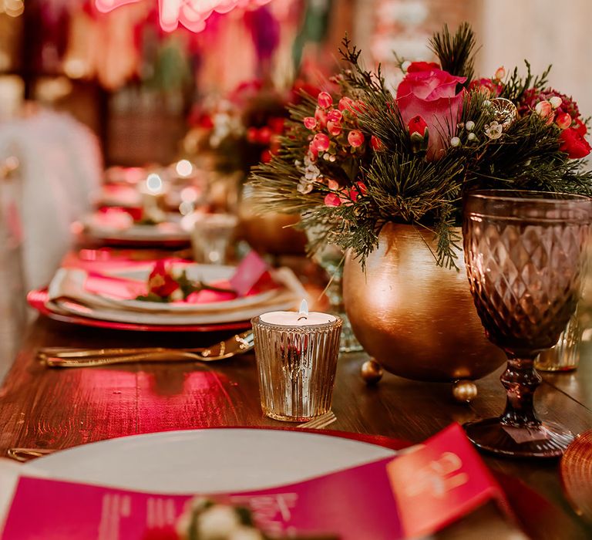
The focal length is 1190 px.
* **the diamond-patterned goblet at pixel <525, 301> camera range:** 0.721 m
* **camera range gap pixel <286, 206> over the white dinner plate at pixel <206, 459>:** 0.267 m
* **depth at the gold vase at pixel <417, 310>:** 0.834 m
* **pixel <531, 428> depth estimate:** 0.750 m
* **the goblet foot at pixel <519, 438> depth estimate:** 0.741 m
